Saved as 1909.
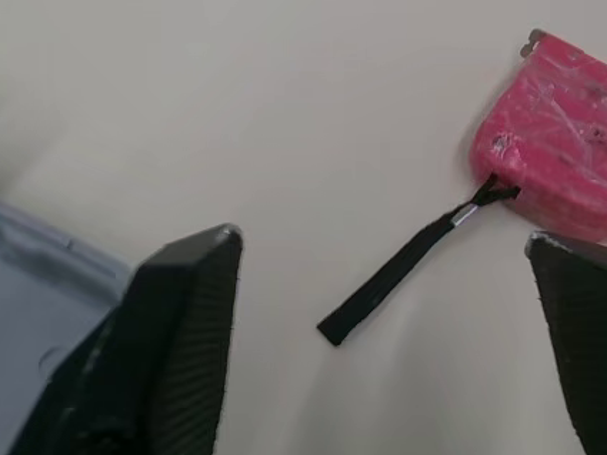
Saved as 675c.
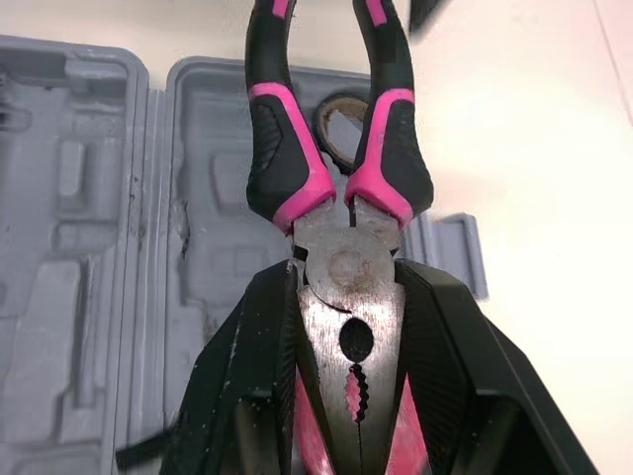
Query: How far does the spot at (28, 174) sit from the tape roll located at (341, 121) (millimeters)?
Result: 144 mm
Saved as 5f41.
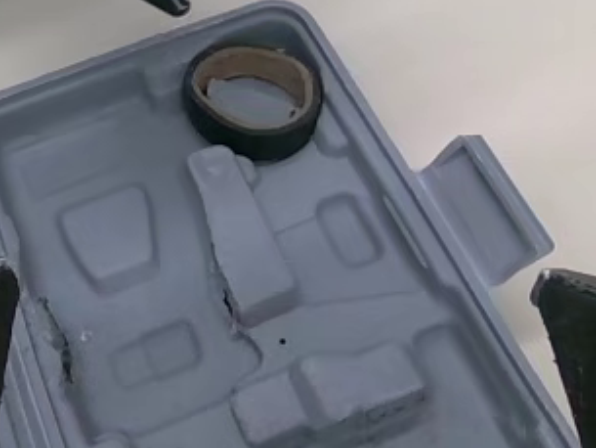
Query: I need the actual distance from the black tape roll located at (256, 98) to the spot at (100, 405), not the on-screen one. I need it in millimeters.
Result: 107 mm
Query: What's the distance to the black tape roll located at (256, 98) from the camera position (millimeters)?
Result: 247 mm
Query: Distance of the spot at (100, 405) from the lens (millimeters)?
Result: 205 mm
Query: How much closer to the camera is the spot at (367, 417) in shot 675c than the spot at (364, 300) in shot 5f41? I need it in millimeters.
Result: 142 mm
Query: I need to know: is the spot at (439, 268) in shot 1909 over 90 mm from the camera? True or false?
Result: True
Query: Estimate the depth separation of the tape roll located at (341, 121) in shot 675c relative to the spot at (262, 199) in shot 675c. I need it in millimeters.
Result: 102 mm
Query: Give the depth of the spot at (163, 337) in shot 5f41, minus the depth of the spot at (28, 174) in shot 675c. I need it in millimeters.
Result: 53 mm
